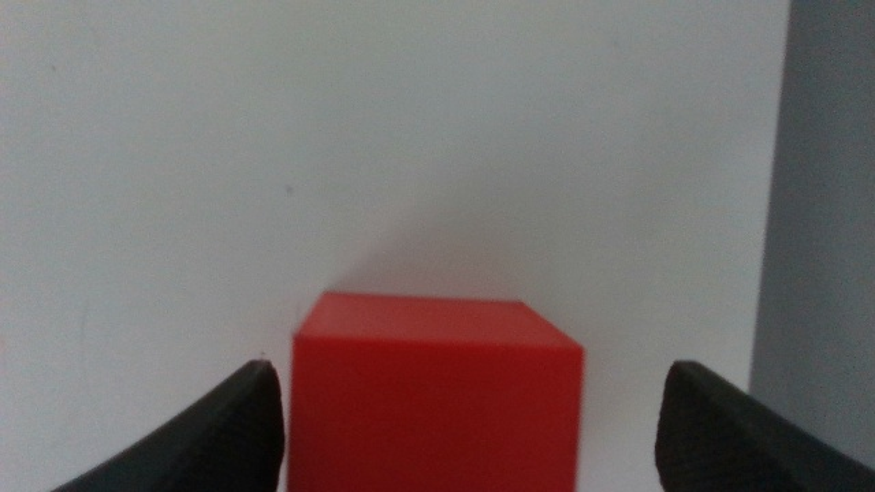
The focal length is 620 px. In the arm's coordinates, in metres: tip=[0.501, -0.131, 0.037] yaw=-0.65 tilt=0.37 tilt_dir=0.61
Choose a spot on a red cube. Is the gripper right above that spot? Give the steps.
Red cube: pixel (438, 403)
Going straight down, the gripper lands at: (466, 415)
Error right in the image: about -0.006 m
Error up in the image: about 0.004 m
Image right, in the arm's axes = (cos(yaw), sin(yaw)) = (cos(-0.65), sin(-0.65)) = (0.796, -0.605)
Image up, in the arm's axes = (-sin(yaw), cos(yaw)) = (0.605, 0.796)
Move = error right * image right + error up * image up = -0.006 * (0.796, -0.605) + 0.004 * (0.605, 0.796) = (-0.002, 0.007) m
Target = tip + move = (0.501, -0.131) + (-0.002, 0.007) = (0.499, -0.124) m
Distance to move = sqrt((-0.002)^2 + 0.007^2) = 0.007 m
Lined up (within 0.02 m)? 0.007 < 0.02, so yes
